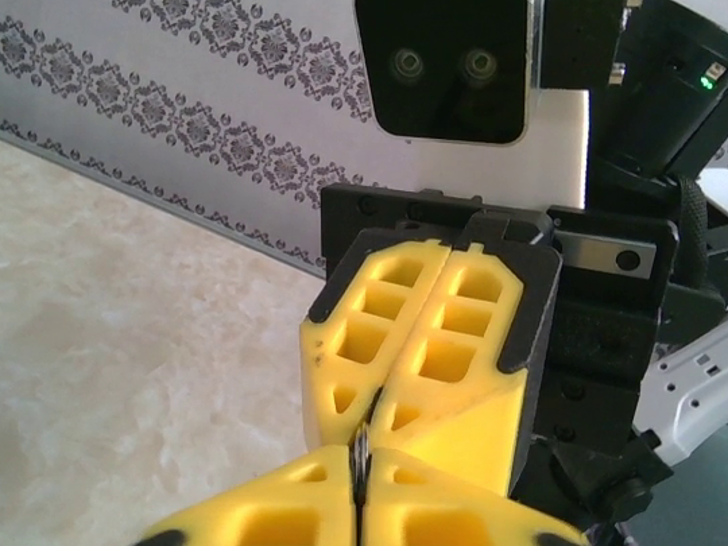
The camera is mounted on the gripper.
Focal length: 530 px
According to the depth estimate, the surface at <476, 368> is 10.4 cm from the camera.
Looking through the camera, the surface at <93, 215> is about 57.0 cm away.
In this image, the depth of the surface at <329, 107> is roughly 63.0 cm.
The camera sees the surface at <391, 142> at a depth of 64.3 cm.
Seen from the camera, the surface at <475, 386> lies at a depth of 10.1 cm.
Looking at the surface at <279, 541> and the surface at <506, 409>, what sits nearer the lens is the surface at <279, 541>.
